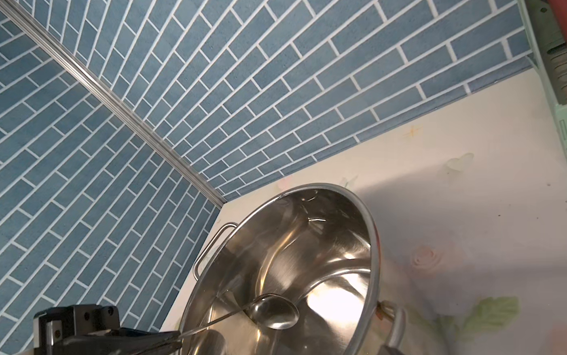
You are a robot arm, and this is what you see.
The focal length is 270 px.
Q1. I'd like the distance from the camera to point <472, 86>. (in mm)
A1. 574mm

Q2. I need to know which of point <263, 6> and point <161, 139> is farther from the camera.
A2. Point <161, 139>

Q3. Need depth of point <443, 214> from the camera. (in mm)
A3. 412mm

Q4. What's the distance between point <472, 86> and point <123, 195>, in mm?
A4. 890mm

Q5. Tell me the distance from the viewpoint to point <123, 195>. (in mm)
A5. 786mm

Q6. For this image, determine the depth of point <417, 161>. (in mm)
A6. 518mm

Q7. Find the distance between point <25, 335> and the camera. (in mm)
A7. 533mm

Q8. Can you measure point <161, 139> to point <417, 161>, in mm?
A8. 766mm

